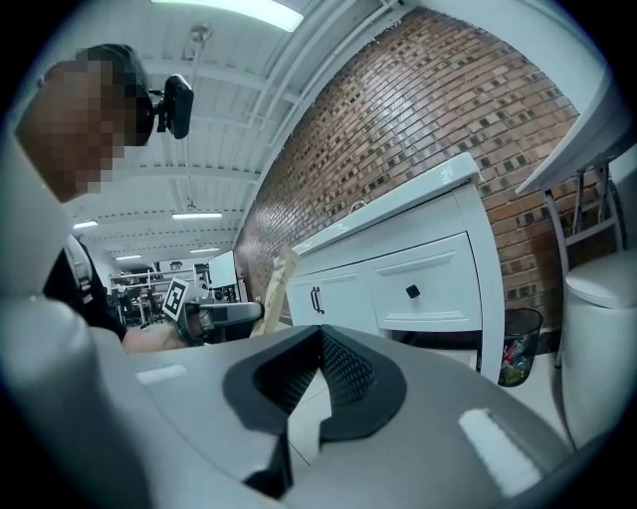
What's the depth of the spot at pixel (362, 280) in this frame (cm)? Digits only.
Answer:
47.2
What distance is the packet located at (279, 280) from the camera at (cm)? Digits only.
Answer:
22.1
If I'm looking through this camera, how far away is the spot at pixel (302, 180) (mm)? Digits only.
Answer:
1520
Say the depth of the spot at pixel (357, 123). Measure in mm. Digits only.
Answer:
899
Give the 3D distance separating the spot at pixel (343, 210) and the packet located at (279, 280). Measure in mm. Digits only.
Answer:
989
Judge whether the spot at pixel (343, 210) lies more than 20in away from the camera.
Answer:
Yep.
